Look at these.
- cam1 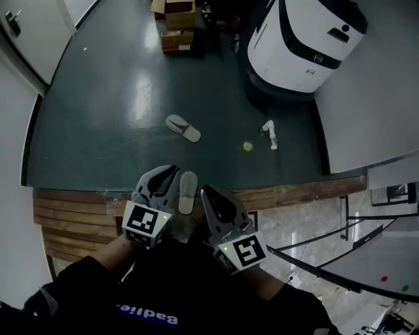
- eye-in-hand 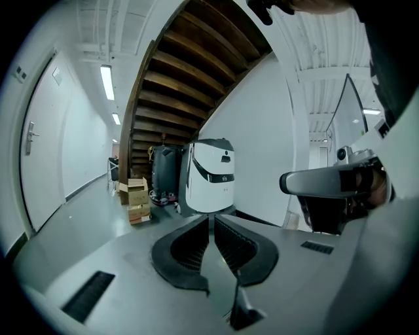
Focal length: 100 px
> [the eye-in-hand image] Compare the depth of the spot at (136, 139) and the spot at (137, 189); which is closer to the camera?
The spot at (137, 189)
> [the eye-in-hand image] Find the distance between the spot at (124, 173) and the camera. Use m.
1.28 metres
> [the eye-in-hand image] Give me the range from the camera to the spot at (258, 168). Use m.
1.17 metres
